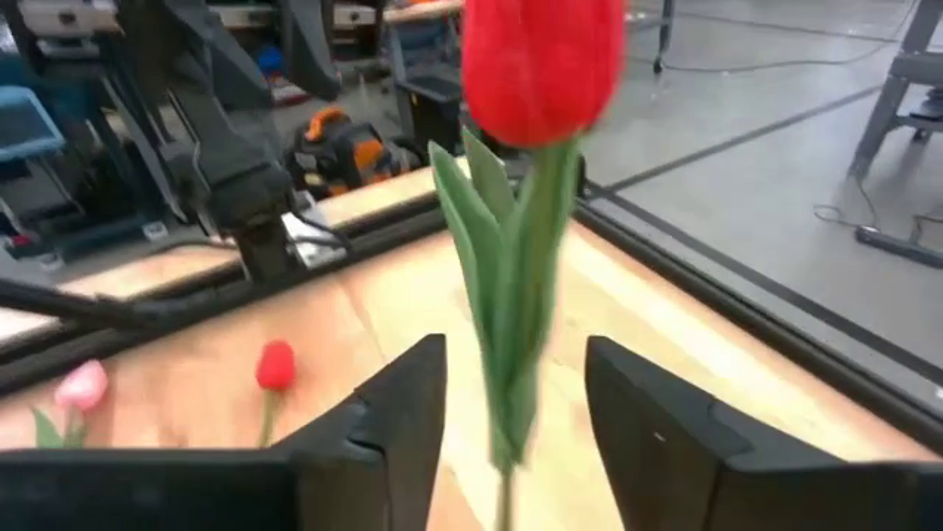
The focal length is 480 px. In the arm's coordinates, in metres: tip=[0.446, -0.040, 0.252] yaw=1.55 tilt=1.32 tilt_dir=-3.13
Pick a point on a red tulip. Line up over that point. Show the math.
Red tulip: at (541, 44)
Going straight down, the gripper lands at: (526, 398)
Gap right in the picture ≈ 0.009 m
Gap up in the picture ≈ 0.007 m
Picture right, in the arm's axes = (cos(yaw), sin(yaw)) = (cos(1.55), sin(1.55)) = (0.021, 1.000)
Picture up, in the arm's axes = (-sin(yaw), cos(yaw)) = (-1.000, 0.021)
Move = gap right × picture right + gap up × picture up = 0.009 × (0.021, 1.000) + 0.007 × (-1.000, 0.021) = (-0.007, 0.009) m
Goal = tip + move = (0.446, -0.040) + (-0.007, 0.009) = (0.439, -0.031) m
Distance to move = √((-0.007)² + 0.009²) = 0.011 m
Lined up already (within 0.02 m)? 0.011 < 0.02, so yes
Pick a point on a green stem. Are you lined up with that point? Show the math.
Green stem: at (270, 406)
Going straight down, the gripper lands at: (526, 398)
Gap right in the picture ≈ -0.228 m
Gap up in the picture ≈ 0.196 m
Picture right, in the arm's axes = (cos(yaw), sin(yaw)) = (cos(1.55), sin(1.55)) = (0.021, 1.000)
Picture up, in the arm's axes = (-sin(yaw), cos(yaw)) = (-1.000, 0.021)
Move = gap right × picture right + gap up × picture up = -0.228 × (0.021, 1.000) + 0.196 × (-1.000, 0.021) = (-0.201, -0.224) m
Goal = tip + move = (0.446, -0.040) + (-0.201, -0.224) = (0.245, -0.264) m
Distance to move = √((-0.201)² + (-0.224)²) = 0.301 m
Lined up (within 0.02 m)? 0.301 ≥ 0.02, so no
